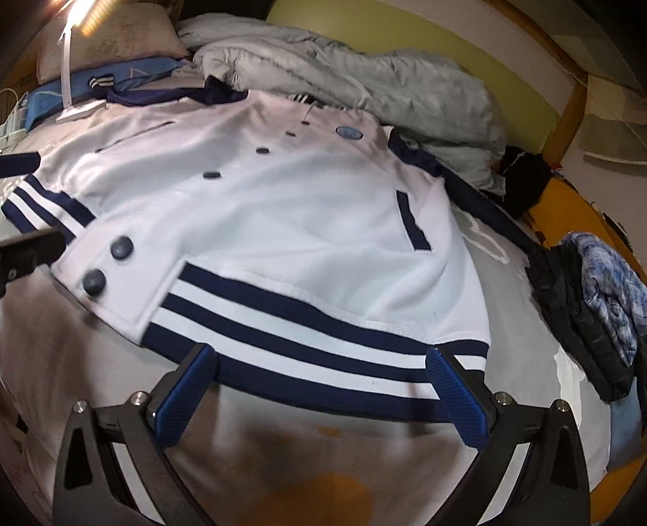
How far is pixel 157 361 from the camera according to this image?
10.2cm

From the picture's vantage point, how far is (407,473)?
0.097 m

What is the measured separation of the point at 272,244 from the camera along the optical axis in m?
0.164

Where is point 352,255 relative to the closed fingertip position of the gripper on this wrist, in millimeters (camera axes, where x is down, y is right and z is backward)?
(-47, 20, -35)

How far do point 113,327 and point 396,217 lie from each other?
10.56 inches

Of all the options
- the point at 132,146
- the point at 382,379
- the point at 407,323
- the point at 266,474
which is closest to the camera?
the point at 266,474

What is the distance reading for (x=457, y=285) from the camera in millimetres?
198

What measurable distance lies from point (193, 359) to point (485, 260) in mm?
335

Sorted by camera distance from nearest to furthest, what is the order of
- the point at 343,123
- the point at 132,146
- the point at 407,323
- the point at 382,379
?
the point at 382,379 < the point at 407,323 < the point at 132,146 < the point at 343,123

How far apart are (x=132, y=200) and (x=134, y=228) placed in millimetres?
42

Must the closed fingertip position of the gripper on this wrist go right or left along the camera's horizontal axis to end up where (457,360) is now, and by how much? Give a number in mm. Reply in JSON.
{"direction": "right", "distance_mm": 57}

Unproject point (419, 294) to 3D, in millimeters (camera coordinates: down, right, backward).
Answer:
(17, 72, -172)

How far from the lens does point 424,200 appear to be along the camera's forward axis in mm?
306

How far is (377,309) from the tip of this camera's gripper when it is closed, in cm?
4.6

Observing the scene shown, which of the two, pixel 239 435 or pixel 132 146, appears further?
pixel 132 146

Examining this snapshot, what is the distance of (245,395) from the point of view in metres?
0.108

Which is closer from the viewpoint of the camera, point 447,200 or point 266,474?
point 266,474

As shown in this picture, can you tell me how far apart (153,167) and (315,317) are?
7.91 inches

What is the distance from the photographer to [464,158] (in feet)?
1.861

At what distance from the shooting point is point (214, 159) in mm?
232

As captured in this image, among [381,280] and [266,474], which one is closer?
[266,474]

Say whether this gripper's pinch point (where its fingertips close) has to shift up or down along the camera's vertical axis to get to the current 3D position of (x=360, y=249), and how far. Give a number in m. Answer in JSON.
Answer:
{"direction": "up", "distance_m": 0.052}

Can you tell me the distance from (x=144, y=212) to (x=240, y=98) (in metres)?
0.556

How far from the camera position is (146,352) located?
4.01 inches

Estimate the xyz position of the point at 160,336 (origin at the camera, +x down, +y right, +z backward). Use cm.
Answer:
(3.4, -8.5, -10.7)

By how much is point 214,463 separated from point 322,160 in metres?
0.332

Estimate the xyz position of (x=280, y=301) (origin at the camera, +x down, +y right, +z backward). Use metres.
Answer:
(0.017, -0.023, -0.137)
